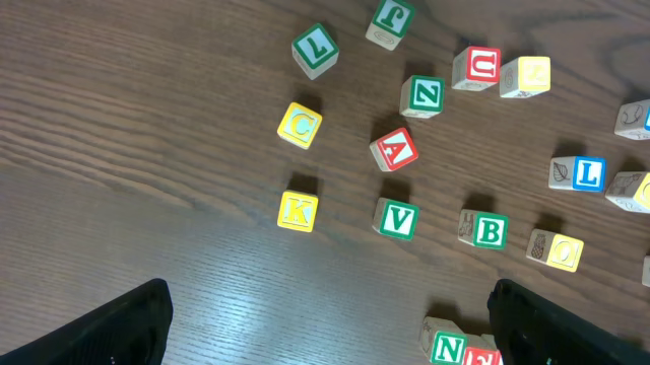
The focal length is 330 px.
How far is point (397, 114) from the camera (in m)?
0.313
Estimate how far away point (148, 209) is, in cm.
29.8
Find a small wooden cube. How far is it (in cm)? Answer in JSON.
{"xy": [315, 49], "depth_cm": 27.6}
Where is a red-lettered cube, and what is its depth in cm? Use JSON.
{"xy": [477, 62], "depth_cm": 28.6}
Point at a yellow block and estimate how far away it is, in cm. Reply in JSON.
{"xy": [301, 121], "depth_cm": 27.6}
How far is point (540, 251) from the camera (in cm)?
30.6
